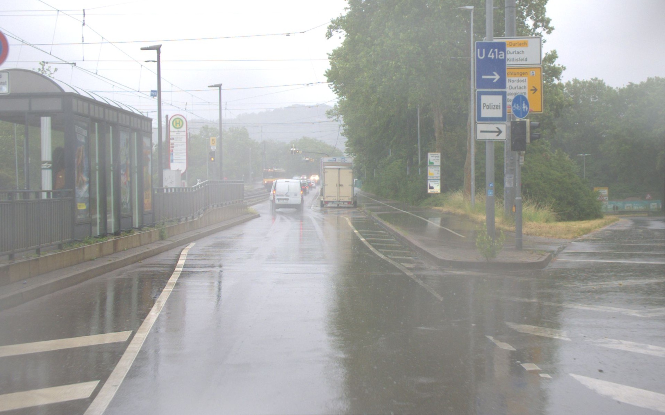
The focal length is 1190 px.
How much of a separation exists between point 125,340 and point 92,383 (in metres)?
2.31

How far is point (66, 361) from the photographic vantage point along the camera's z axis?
1012 cm

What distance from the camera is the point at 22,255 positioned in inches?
636

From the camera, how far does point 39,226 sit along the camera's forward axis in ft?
56.2

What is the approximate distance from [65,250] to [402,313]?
665 centimetres

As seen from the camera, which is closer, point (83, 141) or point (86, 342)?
point (86, 342)

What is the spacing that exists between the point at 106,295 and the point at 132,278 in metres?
2.40

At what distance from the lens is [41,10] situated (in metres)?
15.8

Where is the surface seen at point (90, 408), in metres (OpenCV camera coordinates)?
(-1.58, 1.34, 7.79)

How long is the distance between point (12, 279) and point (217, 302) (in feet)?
135

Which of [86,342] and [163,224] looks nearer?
[86,342]

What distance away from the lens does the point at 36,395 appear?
8.64 m

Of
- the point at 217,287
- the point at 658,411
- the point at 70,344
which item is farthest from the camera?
the point at 217,287

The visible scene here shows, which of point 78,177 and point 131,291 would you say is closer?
point 131,291

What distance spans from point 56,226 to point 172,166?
1278cm

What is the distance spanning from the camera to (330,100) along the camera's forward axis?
22.2 meters

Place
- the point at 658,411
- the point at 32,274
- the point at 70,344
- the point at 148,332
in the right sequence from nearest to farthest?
the point at 658,411, the point at 70,344, the point at 148,332, the point at 32,274

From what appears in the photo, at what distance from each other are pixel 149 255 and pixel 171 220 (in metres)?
5.66

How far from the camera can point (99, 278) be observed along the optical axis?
1835 centimetres

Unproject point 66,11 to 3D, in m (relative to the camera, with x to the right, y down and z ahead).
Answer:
(-3.52, -2.55, 15.85)

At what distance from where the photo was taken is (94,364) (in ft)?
33.1

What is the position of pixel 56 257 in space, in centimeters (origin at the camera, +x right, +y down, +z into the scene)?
(-369, 73, 1601)

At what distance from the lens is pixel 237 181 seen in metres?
46.2
